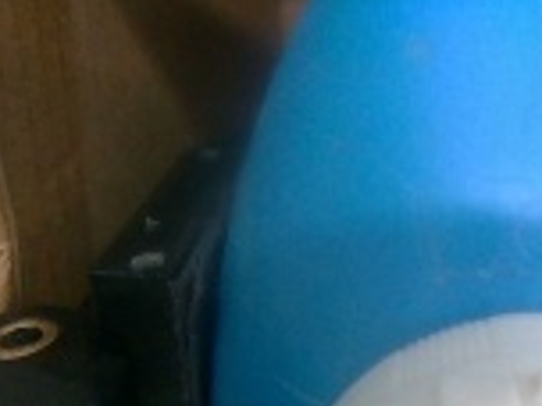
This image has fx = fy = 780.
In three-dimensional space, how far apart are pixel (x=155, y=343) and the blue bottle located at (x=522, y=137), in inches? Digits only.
1.5
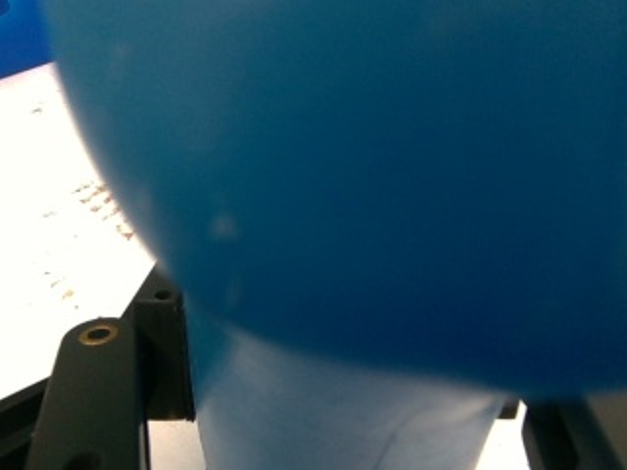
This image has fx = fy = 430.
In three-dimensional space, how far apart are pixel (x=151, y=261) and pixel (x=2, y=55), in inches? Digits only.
11.0
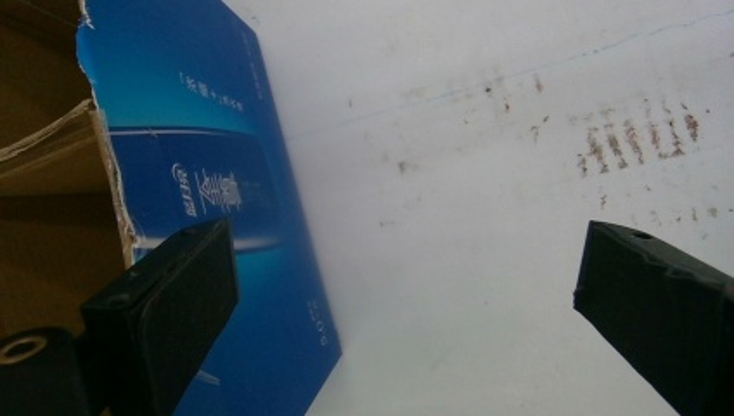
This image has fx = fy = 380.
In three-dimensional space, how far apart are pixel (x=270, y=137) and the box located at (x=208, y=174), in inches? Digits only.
3.6
